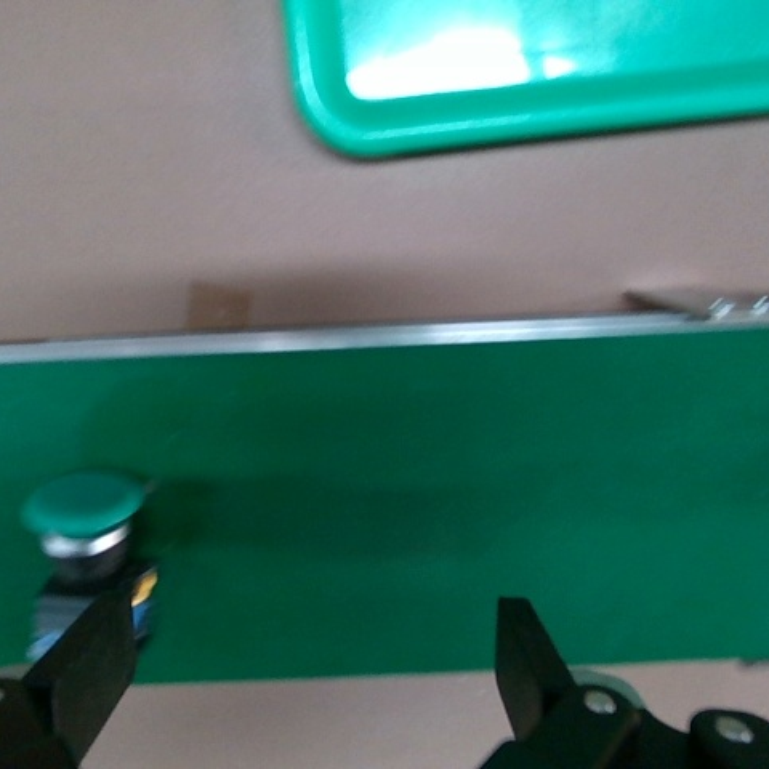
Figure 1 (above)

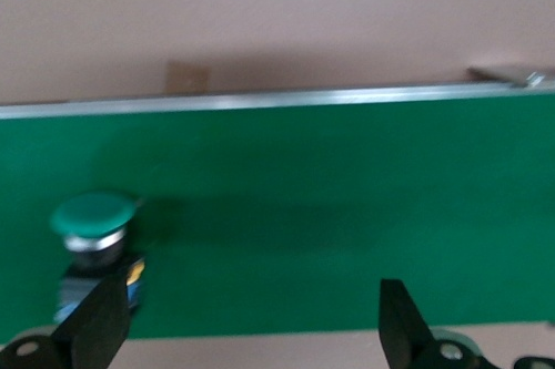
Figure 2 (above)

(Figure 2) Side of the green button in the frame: left.
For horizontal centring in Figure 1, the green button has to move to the right.
